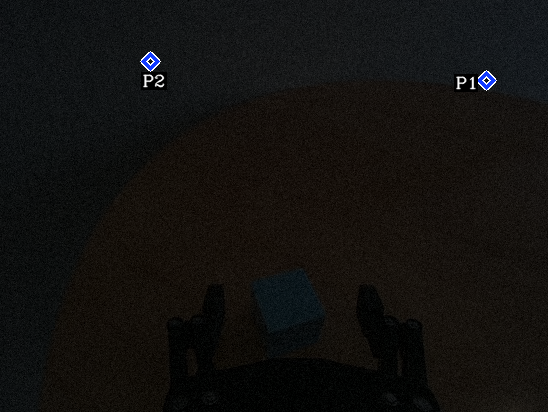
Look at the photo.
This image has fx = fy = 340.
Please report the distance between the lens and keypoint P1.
58.3 centimetres
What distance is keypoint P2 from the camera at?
33.6 centimetres
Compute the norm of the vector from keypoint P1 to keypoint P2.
56.2 centimetres
